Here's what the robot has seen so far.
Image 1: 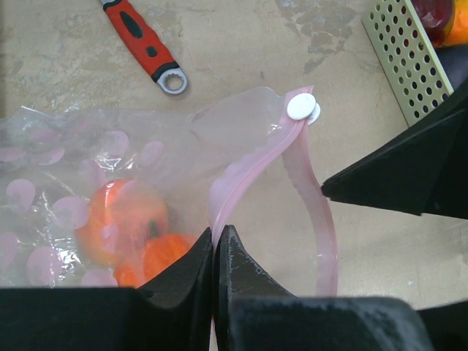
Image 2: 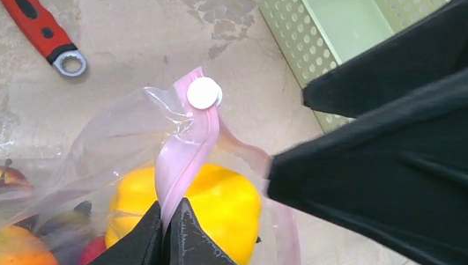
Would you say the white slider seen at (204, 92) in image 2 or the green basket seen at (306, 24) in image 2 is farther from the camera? green basket
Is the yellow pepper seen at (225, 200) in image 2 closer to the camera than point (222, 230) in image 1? no
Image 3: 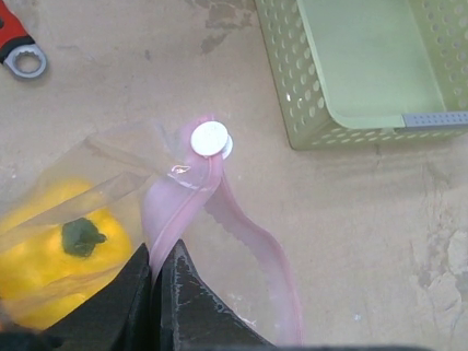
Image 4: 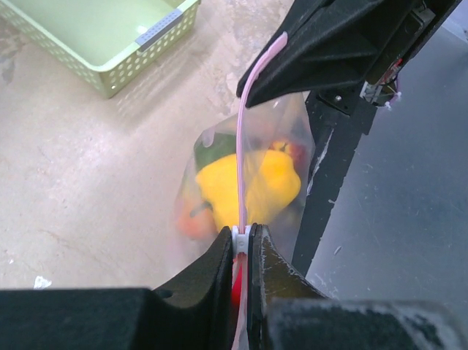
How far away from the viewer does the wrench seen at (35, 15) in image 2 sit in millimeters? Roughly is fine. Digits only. 377
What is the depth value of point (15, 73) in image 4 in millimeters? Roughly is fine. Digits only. 446
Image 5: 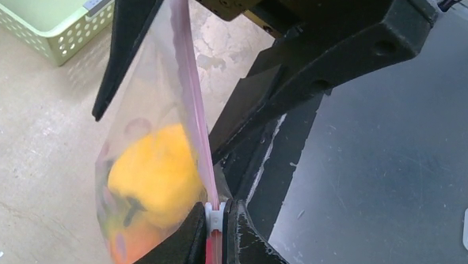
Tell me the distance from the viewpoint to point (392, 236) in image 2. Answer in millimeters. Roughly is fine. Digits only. 101
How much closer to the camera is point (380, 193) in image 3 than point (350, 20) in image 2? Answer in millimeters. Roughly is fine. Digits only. 94
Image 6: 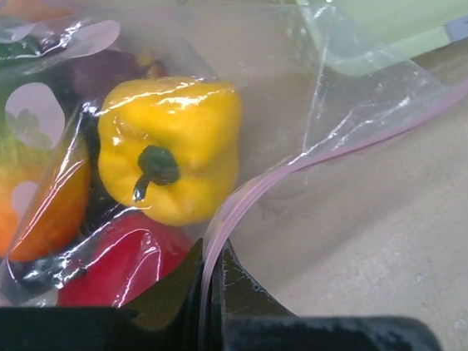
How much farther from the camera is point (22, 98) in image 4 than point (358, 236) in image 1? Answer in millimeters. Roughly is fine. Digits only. 89
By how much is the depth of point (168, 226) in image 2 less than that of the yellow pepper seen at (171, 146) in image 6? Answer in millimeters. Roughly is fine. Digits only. 42
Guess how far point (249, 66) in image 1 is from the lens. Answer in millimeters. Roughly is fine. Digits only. 376
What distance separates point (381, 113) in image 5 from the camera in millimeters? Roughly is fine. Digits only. 594
